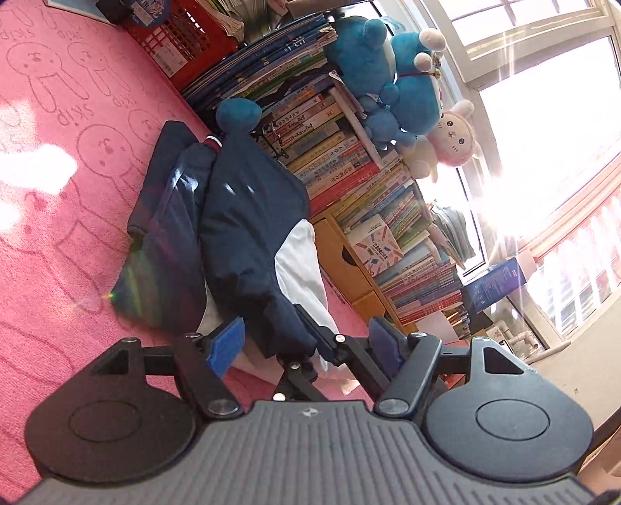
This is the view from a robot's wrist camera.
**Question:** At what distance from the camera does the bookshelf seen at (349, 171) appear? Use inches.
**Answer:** 23.2 in

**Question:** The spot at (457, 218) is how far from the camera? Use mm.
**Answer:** 744 mm

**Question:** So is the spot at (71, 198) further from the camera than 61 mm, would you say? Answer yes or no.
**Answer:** yes

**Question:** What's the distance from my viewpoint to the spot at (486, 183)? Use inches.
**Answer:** 31.0 in

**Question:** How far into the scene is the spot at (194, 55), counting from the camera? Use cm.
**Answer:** 37.5 cm

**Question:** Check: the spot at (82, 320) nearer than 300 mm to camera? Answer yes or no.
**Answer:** yes

